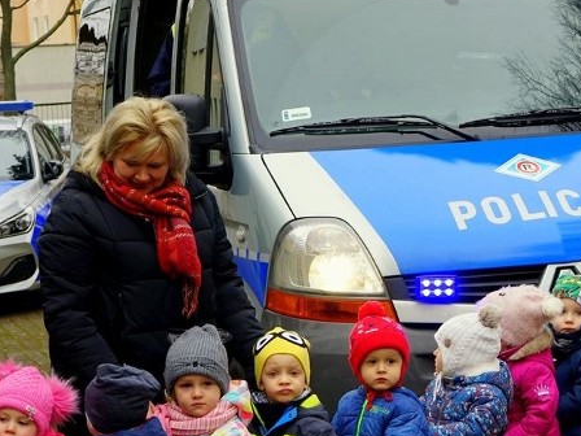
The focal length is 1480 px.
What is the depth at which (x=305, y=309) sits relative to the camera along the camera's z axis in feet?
18.9

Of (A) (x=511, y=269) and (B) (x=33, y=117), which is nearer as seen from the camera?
(A) (x=511, y=269)

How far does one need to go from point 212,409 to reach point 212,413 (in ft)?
0.05

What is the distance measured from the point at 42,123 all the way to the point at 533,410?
11684 mm

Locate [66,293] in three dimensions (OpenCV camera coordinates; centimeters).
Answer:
(-75, 25, 501)

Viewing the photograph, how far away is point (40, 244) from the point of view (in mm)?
5061

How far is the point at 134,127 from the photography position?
16.5 ft

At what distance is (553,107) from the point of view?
6.44m

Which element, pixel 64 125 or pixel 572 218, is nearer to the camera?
pixel 572 218

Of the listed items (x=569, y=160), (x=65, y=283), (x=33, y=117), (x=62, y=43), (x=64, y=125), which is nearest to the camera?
(x=65, y=283)

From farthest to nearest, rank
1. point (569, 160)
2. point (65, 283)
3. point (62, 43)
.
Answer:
point (62, 43) > point (569, 160) > point (65, 283)

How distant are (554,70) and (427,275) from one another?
4.93 ft

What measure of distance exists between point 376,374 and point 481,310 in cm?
52

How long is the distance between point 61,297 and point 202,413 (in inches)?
31.2

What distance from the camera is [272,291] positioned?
19.4 feet

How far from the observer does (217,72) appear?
6.83 meters

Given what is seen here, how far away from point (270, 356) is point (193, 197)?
2.90 ft

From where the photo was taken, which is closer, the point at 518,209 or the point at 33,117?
the point at 518,209

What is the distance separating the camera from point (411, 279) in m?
5.59

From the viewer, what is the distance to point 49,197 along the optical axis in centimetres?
1416

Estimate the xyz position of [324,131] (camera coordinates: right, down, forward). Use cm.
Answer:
(15, -37, 627)

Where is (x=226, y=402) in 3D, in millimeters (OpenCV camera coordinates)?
(-195, 564, 4533)

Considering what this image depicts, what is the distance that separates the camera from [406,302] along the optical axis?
220 inches
